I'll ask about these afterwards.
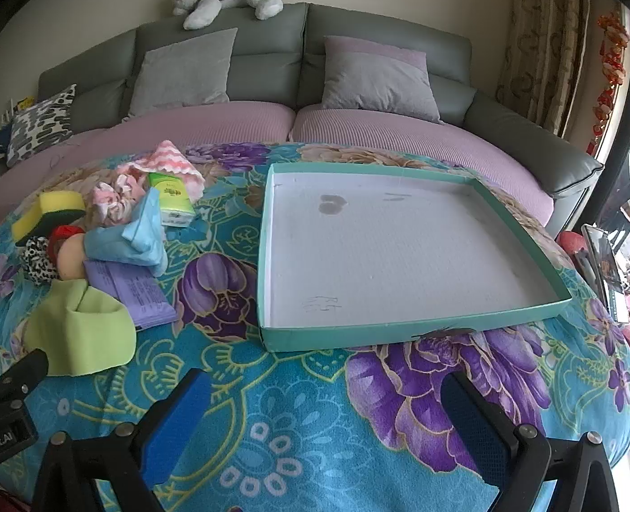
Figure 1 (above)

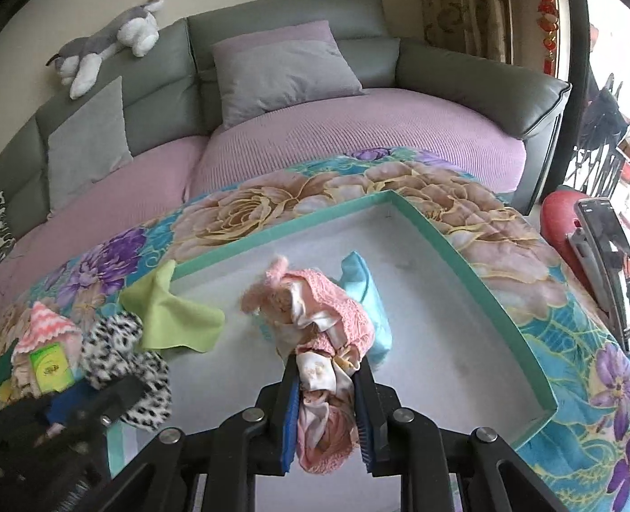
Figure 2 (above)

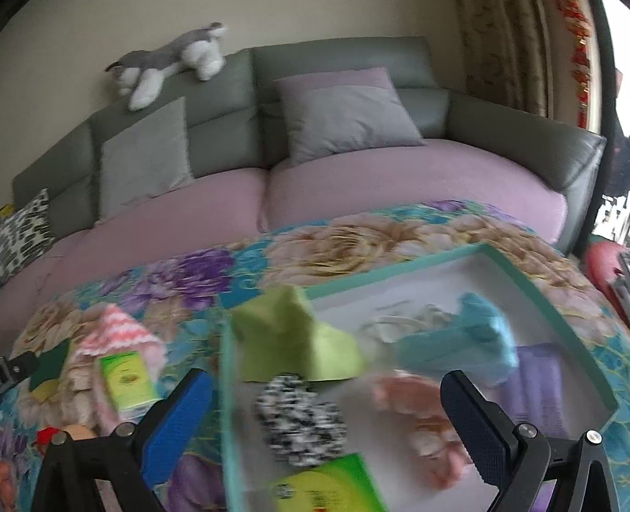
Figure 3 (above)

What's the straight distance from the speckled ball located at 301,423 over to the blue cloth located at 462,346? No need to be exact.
About 12 cm apart.
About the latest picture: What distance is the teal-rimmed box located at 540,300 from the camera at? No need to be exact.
Roughly 20 cm from the viewpoint.
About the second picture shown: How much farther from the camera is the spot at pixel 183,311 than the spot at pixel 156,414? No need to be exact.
Around 6 cm deeper.
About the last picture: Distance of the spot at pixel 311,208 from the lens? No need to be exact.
Depth: 52 cm.
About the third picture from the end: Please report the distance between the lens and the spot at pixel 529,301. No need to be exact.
The camera is 22 cm from the spot at pixel 529,301.
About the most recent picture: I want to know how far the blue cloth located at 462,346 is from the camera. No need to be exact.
It's about 17 cm away.
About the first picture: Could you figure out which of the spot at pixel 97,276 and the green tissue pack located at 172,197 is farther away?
The green tissue pack located at 172,197, by depth.
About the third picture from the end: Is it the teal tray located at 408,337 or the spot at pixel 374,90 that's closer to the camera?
Closer: the teal tray located at 408,337
